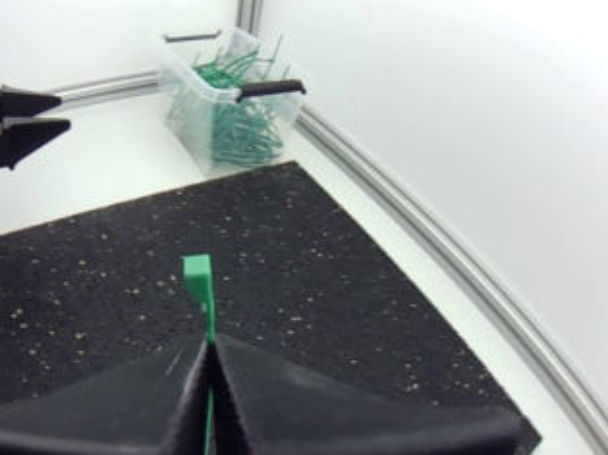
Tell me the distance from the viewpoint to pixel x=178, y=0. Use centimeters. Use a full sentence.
The range from the camera to pixel x=178, y=0 is 82.2 centimeters.
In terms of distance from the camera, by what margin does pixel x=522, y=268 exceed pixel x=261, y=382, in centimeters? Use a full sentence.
From the camera, pixel x=522, y=268 is more distant than pixel x=261, y=382 by 53.6 centimeters.
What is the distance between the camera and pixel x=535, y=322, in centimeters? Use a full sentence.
The distance between the lens and pixel x=535, y=322 is 58.0 centimeters.
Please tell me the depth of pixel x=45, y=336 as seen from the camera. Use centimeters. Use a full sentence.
Along the camera's viewing axis, pixel x=45, y=336 is 41.6 centimeters out.
